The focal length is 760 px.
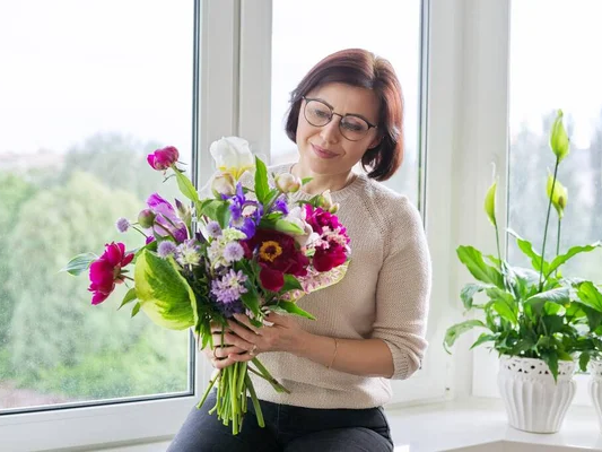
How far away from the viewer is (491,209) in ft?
6.62

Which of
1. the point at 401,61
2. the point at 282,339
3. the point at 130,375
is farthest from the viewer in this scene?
the point at 401,61

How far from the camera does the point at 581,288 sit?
76.3 inches

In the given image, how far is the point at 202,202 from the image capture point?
1287mm

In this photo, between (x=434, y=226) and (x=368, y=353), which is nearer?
(x=368, y=353)

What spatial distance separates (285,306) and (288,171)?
19.4 inches

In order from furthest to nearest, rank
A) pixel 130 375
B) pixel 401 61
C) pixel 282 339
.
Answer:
pixel 401 61 > pixel 130 375 > pixel 282 339

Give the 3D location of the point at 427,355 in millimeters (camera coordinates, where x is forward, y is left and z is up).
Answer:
(2262, -378, -386)

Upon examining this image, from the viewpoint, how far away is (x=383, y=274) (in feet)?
5.38

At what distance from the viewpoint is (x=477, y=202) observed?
2296 millimetres

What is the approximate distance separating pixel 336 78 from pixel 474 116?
82 cm

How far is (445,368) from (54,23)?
4.84 ft

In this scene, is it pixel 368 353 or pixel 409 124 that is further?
pixel 409 124

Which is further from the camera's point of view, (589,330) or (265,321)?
(589,330)

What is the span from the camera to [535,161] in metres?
2.27

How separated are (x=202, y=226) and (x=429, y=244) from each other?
1.11m

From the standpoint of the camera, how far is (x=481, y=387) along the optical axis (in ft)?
7.57

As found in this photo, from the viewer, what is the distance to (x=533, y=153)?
7.45 ft

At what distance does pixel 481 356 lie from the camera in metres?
2.30

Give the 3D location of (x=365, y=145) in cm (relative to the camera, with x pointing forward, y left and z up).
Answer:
(166, -14, 18)

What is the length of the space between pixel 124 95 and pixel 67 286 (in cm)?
47

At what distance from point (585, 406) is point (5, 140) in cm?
173

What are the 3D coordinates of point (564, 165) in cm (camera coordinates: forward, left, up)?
(224, -78, 18)
